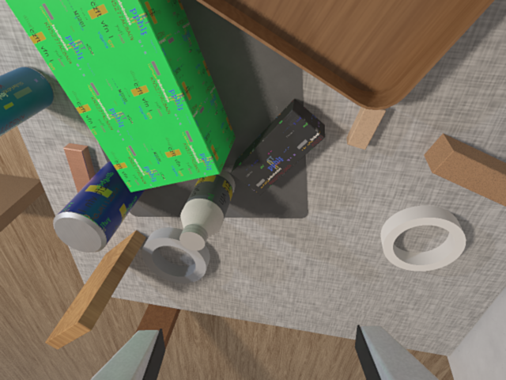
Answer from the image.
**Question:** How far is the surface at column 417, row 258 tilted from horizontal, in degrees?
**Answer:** 90

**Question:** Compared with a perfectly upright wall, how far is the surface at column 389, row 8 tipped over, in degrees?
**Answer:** 90

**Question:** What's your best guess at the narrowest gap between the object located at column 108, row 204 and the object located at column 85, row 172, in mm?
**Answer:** 15

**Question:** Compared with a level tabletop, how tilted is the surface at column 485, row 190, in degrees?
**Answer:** 0

